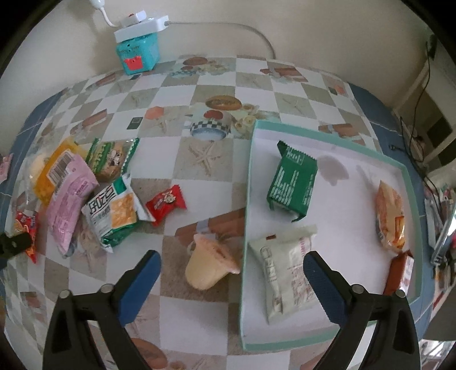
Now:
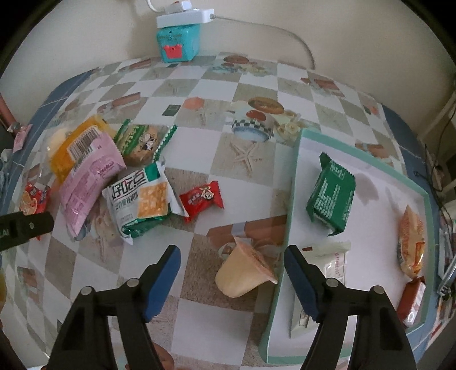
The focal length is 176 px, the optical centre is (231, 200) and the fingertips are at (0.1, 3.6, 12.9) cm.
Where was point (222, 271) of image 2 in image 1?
[189, 267]
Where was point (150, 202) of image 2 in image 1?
[121, 213]
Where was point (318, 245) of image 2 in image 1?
[282, 232]
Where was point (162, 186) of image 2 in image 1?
[129, 197]
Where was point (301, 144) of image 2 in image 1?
[255, 136]
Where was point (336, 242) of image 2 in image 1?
[300, 227]
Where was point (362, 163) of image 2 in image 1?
[326, 145]
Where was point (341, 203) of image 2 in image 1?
[300, 188]
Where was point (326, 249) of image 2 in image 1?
[290, 235]
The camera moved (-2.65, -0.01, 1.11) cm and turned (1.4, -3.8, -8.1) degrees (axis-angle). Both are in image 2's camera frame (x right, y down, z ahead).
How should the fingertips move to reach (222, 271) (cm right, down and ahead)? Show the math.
In image 1: (189, 267)
Lens distortion: too large to triangulate
Estimated depth ≈ 12.3 cm
Right of the camera ≈ -0.7 cm
Down from the camera ≈ 5.3 cm
Offset = (right, down, depth) - fingertips = (-0.7, 5.3, 12.3) - (0.1, 3.6, 12.9) = (-0.8, 1.7, -0.6) cm
Would closing now pinch that exact spot? maybe
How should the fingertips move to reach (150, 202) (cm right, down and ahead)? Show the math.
In image 1: (121, 213)
Lens distortion: too large to triangulate
Estimated depth ≈ 13.7 cm
Right of the camera ≈ -6.8 cm
Down from the camera ≈ 0.2 cm
Offset = (right, down, depth) - fingertips = (-6.8, 0.2, 13.7) - (0.1, 3.6, 12.9) = (-6.9, -3.4, 0.8) cm
Would closing now pinch that exact spot? no
